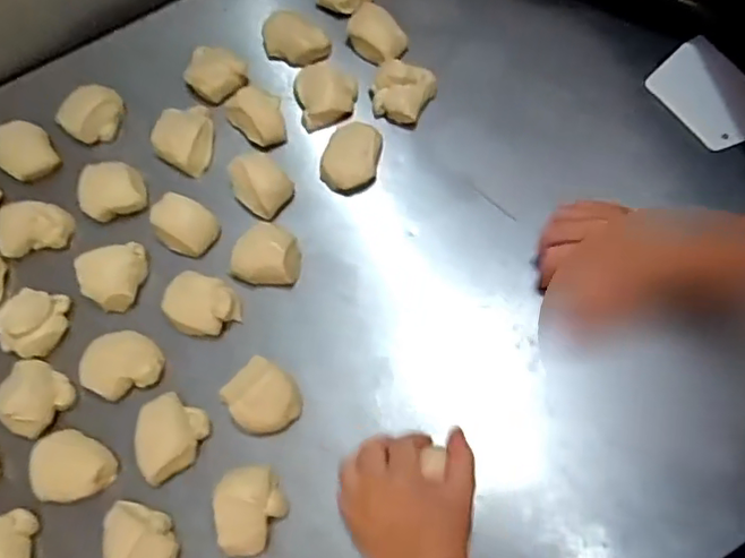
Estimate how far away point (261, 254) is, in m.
0.611
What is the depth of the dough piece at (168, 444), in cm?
56.6
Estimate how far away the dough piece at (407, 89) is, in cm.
67.8
